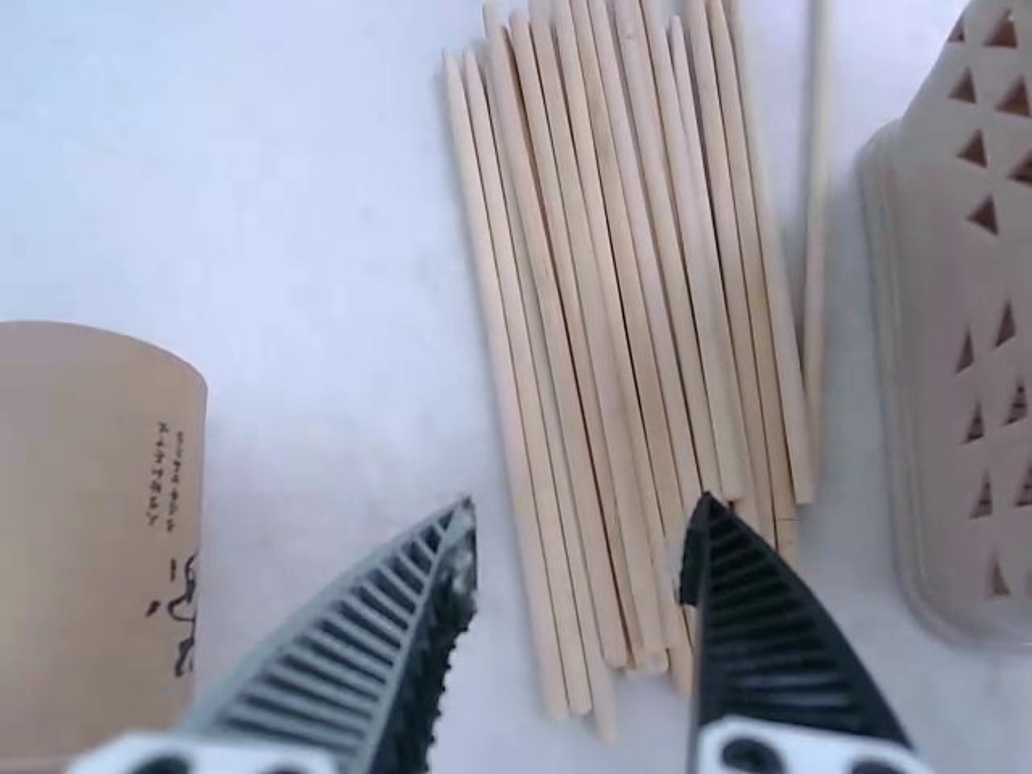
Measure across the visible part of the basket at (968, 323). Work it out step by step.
Physical size ≈ 13.8 cm
Edges: (944, 41), (944, 640)
Size in the image = 640 − 41 = 599 px
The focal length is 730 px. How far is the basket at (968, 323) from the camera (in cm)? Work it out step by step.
Depth = focal length × physical size / size in the image = 730 × 13.8 / 599 = 16.8 cm
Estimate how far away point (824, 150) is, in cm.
20.5
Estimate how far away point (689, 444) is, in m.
0.182
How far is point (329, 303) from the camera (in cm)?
20.3
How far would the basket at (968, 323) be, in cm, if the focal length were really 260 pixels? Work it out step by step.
Depth = focal length × physical size / size in the image = 260 × 13.8 / 599 = 6.0 cm
